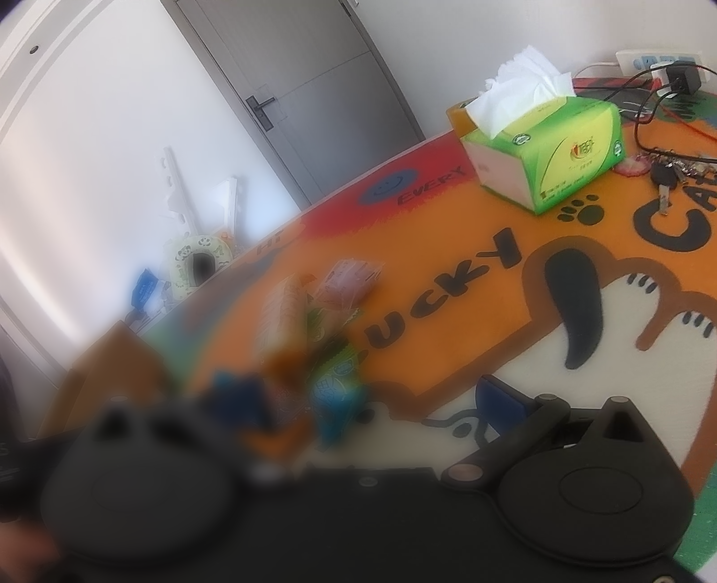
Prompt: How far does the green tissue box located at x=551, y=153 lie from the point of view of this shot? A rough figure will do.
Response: 0.21 m

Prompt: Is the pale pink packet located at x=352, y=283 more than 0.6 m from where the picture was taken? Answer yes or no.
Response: no

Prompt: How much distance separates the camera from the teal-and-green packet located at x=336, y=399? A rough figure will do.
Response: 0.18 m

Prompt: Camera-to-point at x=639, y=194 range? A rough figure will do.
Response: 0.19 m

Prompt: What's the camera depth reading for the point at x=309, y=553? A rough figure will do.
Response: 0.04 m

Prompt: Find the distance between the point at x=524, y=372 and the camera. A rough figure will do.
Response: 0.16 m

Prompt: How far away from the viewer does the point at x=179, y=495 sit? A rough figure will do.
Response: 0.04 m

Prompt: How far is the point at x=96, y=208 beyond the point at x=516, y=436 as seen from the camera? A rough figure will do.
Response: 1.47 m

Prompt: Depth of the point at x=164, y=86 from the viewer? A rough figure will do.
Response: 1.34 m

